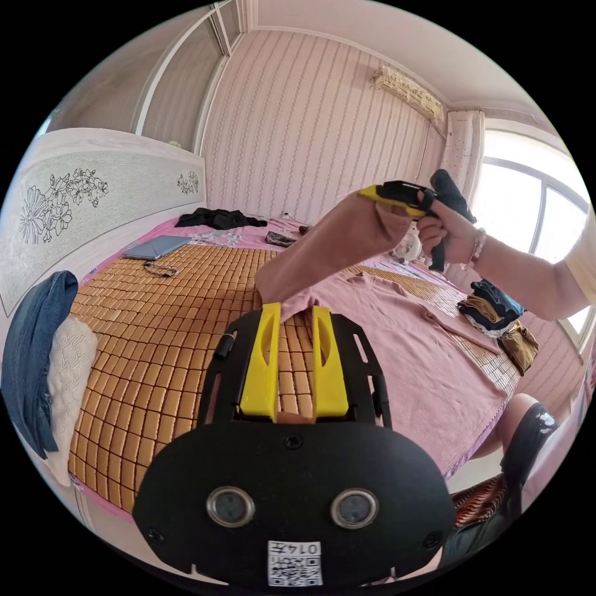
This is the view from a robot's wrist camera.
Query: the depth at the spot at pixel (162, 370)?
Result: 23.3 cm.
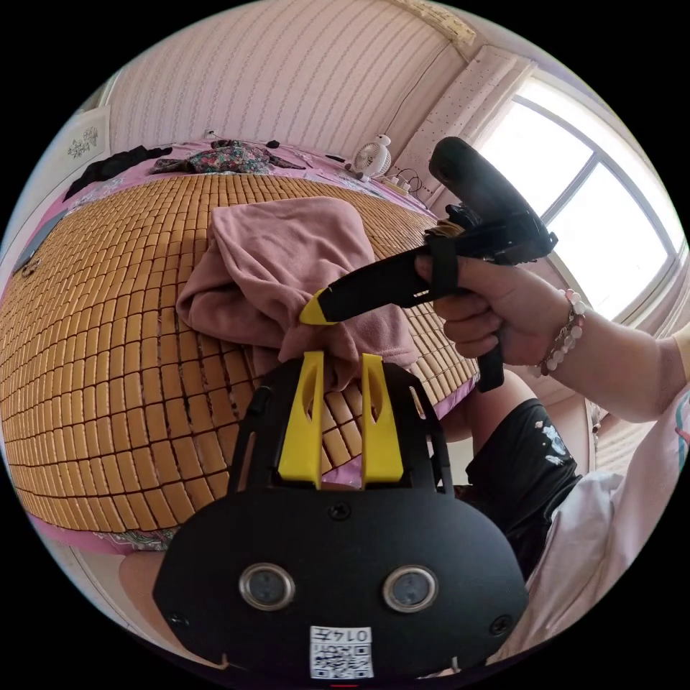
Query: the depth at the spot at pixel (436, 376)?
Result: 33.6 cm.
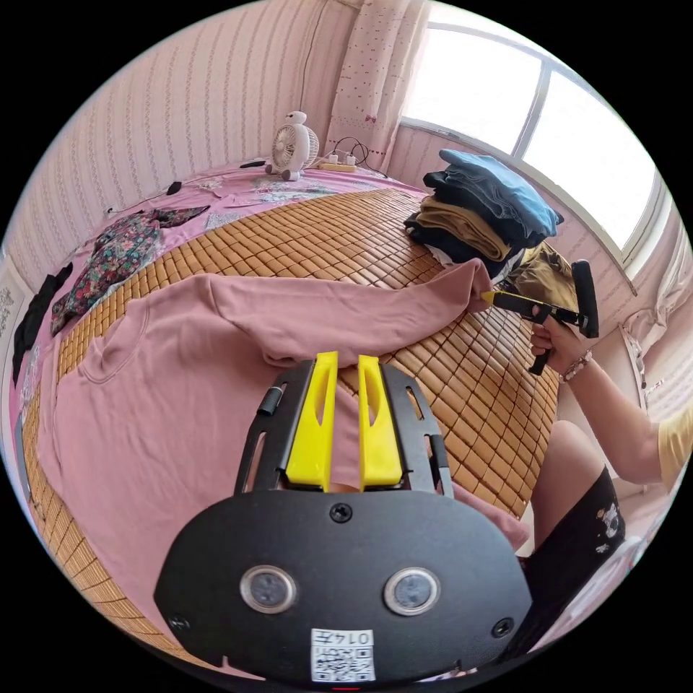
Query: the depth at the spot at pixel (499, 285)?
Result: 41.9 cm.
